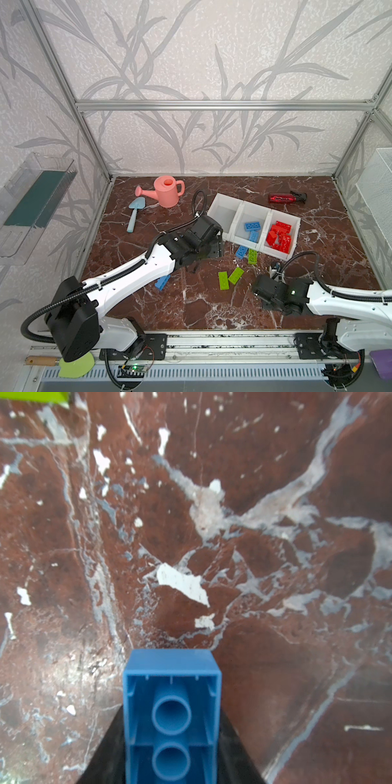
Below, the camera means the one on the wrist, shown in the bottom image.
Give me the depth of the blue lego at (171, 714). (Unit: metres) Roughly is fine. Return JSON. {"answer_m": 0.08}
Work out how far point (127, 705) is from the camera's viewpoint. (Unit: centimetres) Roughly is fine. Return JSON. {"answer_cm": 7}
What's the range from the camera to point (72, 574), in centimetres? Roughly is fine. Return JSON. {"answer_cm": 9}
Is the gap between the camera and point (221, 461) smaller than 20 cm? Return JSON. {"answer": true}
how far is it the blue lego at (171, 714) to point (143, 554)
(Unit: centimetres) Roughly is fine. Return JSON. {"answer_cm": 6}
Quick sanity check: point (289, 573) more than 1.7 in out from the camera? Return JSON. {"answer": true}
